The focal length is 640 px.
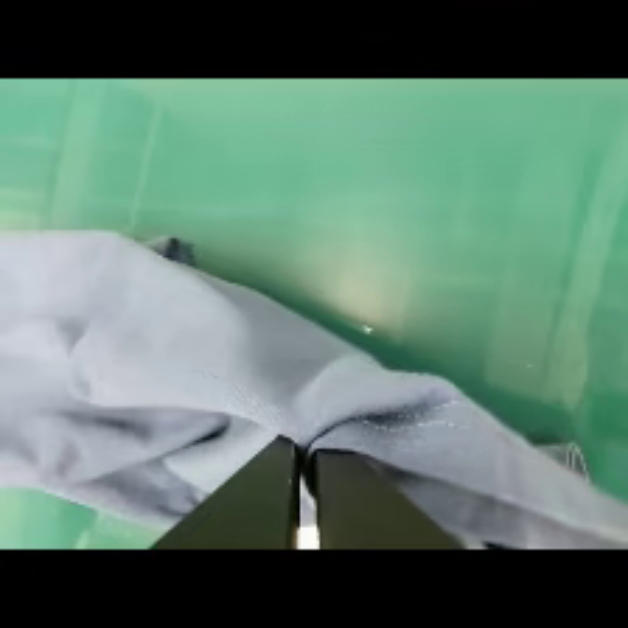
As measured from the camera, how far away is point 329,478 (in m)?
0.133

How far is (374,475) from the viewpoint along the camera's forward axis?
133mm

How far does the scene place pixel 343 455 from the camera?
5.71 inches

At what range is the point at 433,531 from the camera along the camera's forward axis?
0.353 ft

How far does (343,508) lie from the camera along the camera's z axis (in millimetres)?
117

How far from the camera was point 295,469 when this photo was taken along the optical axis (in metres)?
0.143

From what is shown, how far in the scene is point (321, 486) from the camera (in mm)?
130

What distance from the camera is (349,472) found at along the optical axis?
0.440 ft
